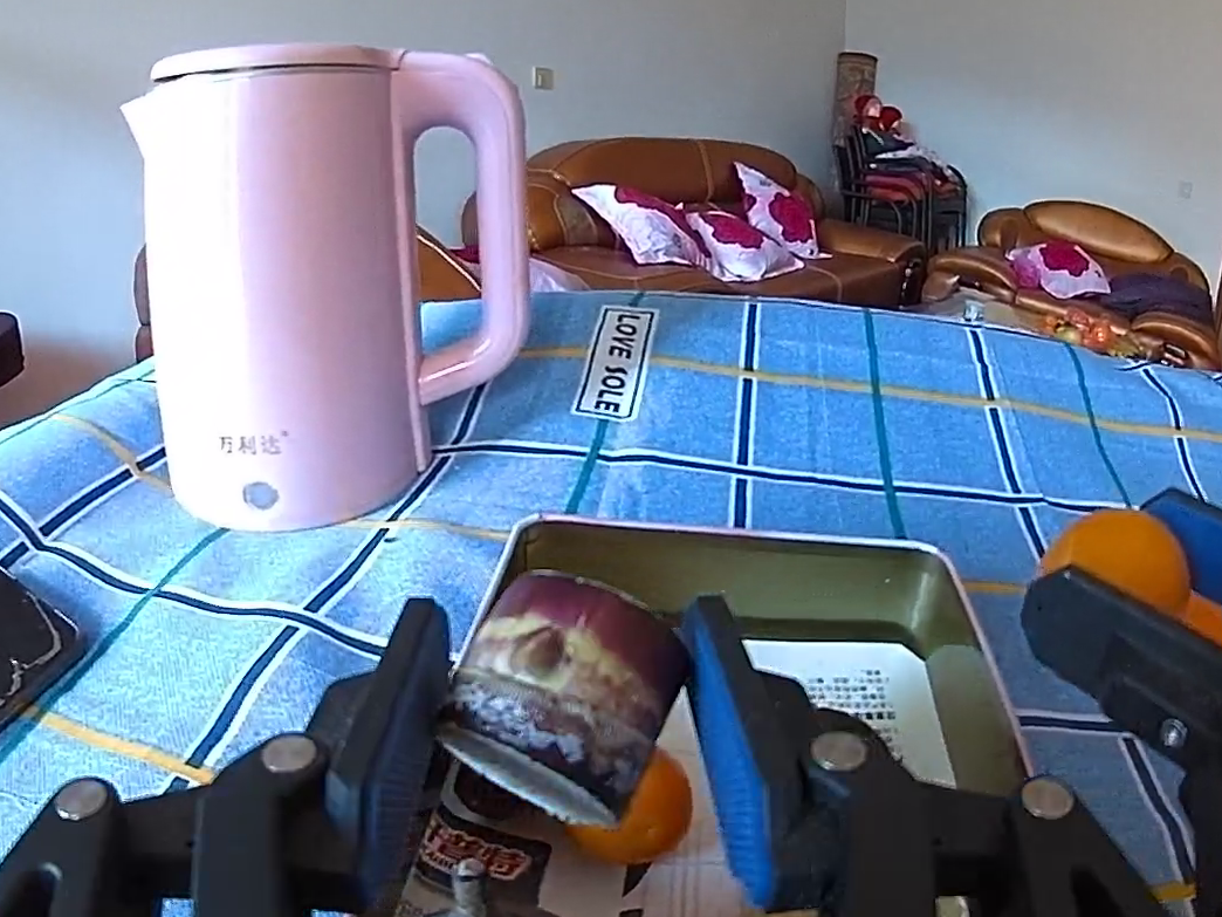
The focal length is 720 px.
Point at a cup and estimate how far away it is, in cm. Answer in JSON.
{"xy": [568, 678], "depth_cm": 9.6}
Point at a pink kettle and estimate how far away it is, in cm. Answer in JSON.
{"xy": [294, 382], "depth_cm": 29.4}
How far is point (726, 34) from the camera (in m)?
3.158
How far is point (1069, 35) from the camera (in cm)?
283.1
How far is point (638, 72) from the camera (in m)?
2.879
